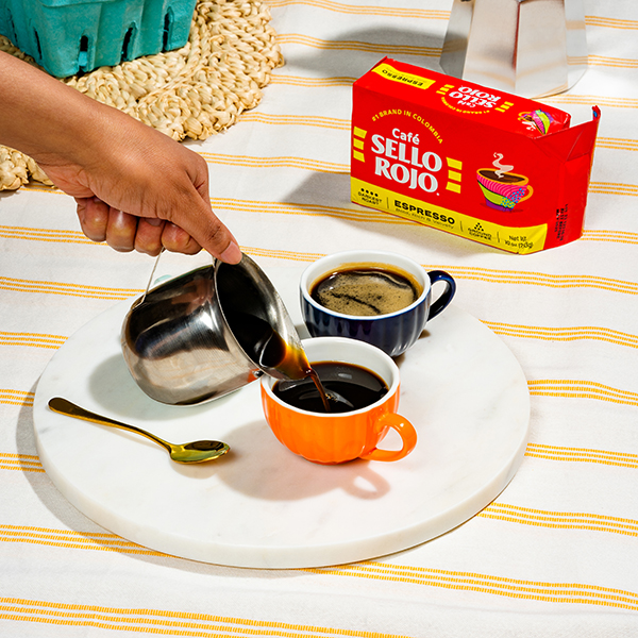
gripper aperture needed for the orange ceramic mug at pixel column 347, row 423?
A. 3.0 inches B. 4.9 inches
A
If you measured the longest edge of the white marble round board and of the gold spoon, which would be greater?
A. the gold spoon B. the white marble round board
B
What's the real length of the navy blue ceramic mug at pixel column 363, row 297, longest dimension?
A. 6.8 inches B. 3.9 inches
B
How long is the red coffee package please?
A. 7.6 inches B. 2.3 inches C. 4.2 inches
A
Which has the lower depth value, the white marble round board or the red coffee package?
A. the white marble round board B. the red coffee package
A
